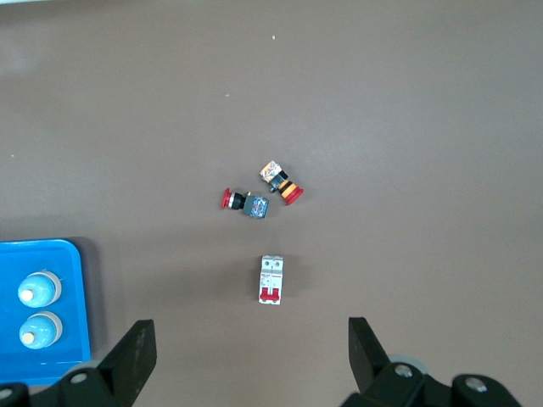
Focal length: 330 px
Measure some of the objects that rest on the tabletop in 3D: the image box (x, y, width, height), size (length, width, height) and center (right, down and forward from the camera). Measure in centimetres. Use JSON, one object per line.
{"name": "white circuit breaker", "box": [259, 255, 24, 49], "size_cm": [7.7, 3.6, 6.6], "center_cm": [0.0, 12.8, 56.2]}

